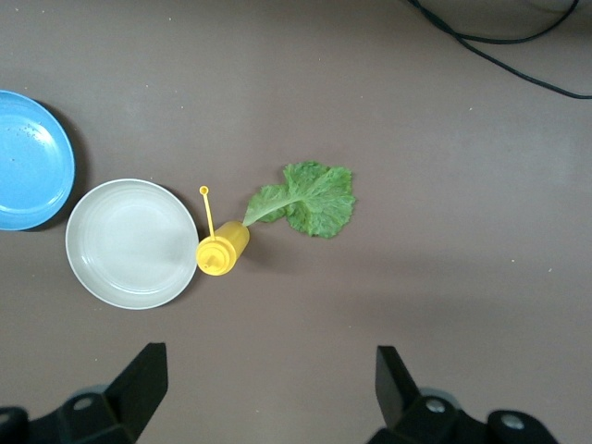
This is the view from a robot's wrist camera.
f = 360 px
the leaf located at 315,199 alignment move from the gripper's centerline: Right 4.1 cm / up 5.3 cm.
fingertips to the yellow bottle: 25.7 cm.
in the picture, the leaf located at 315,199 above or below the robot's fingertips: Above.
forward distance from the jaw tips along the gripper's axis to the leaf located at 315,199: 37.8 cm.
